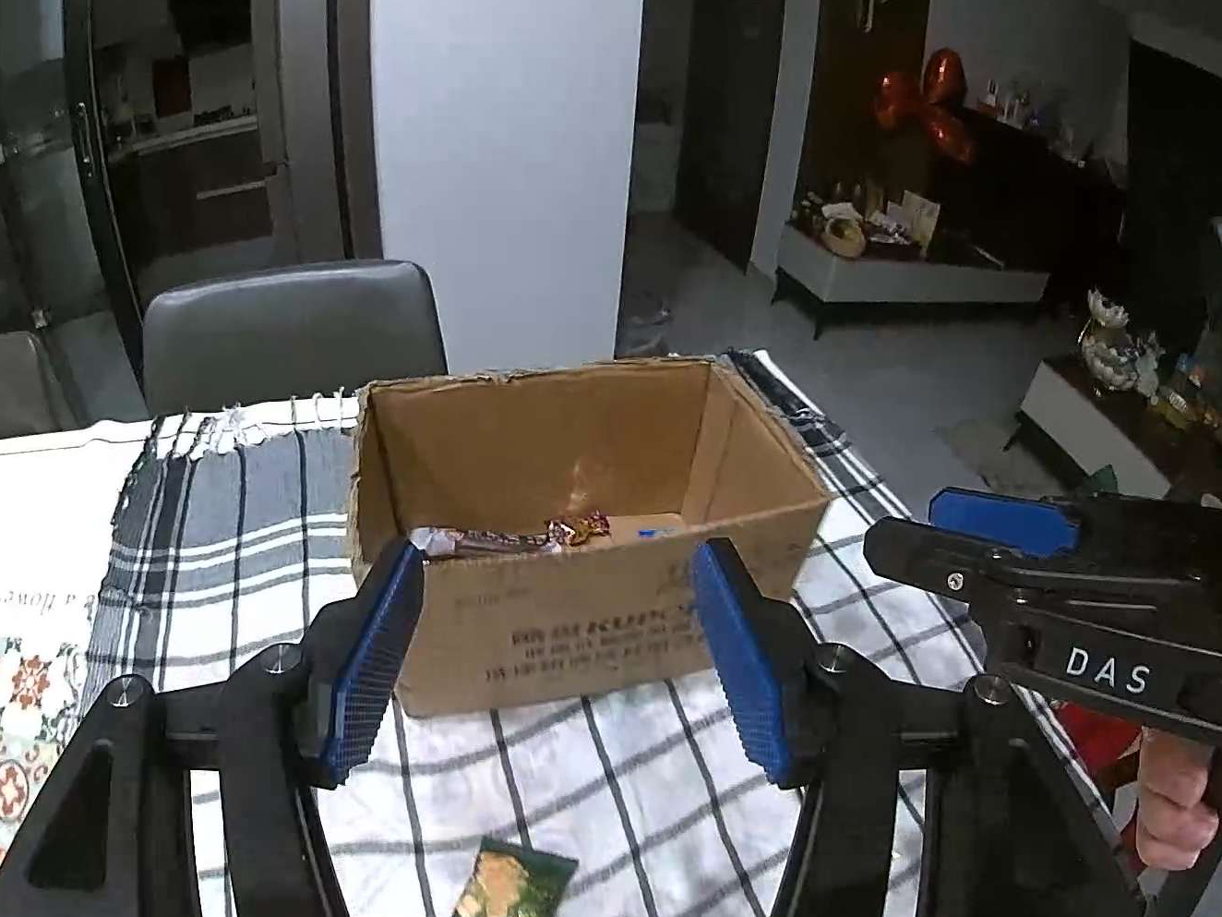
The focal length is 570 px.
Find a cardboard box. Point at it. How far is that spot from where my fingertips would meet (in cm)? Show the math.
Where the fingertips would meet: at (558, 552), depth ≈ 13.1 cm
Cardboard box: at (594, 627), depth ≈ 26.7 cm
Ahead = object depth - fingertip depth = 26.7 - 13.1 = 13.6 cm
Right of the fingertips ≈ 1.8 cm
Down from the fingertips ≈ 7.6 cm
Straight-line distance = √(ahead² + right² + down²) = √(13.6² + 1.8² + 7.6²) = 15.7 cm
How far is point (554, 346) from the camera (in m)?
1.518
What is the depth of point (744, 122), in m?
2.522
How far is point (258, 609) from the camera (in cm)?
35.5
